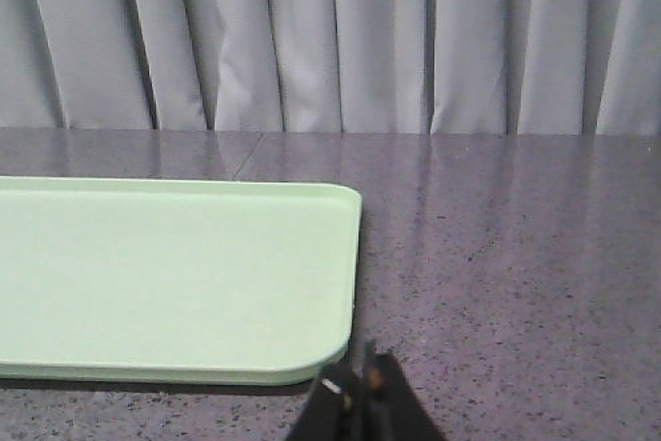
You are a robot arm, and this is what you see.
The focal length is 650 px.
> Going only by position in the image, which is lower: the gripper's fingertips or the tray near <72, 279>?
The gripper's fingertips are lower in the image.
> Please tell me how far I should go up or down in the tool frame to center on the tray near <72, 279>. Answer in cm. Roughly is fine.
Shift 9 cm down.
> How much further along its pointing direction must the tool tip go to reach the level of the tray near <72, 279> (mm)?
Roughly 254 mm ahead of the tips.
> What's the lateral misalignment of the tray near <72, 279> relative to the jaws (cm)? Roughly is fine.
Maybe 17 cm to the left.
